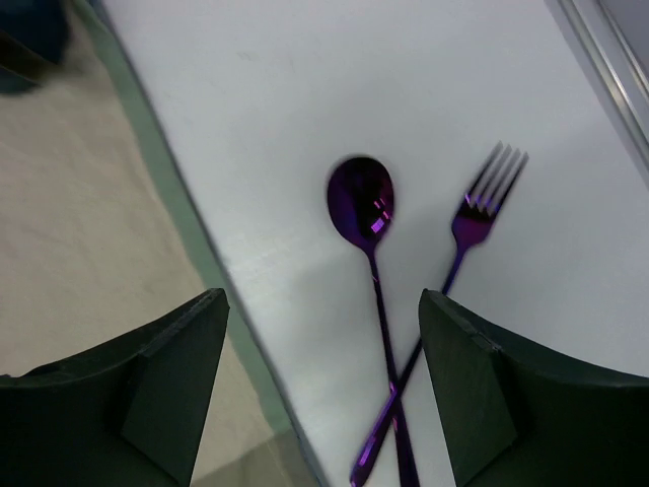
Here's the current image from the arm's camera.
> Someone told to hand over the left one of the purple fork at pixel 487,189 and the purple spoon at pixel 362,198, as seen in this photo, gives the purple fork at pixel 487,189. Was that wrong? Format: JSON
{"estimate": "yes"}
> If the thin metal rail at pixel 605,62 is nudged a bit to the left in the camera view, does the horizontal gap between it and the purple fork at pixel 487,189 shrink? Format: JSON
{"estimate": "yes"}
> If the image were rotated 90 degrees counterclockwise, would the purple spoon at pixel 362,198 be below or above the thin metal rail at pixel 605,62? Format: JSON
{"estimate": "below"}
